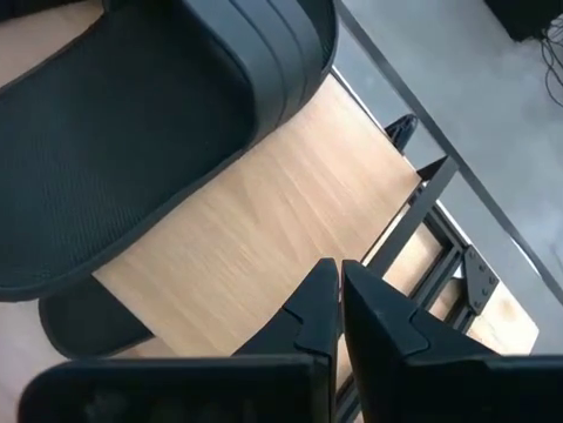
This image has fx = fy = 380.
Q: Between the top slide at x=92, y=153 and pixel x=96, y=313, what's the distance in centimetres?
A: 16.2 centimeters
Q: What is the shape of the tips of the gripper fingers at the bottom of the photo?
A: Tapered and angular
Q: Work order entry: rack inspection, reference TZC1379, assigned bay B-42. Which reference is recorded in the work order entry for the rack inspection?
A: The recorded reference is TZC1379.
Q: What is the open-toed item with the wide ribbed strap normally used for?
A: Wearing on the foot
Q: How much distance separates the camera from pixel x=121, y=268 in centimetres?
A: 21.1 centimeters
Q: Would you say the top slide at x=92, y=153 sits under 8.1 centimeters away from the camera?
A: No
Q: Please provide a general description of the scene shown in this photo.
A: Dark slip-on footwear rests on a light wood-grain shelf with a black metal frame, seen at an angle from above. Black gripper fingers extend into the view from the bottom edge. A pale grey floor is visible at the upper right, with some dark cables near the corner.
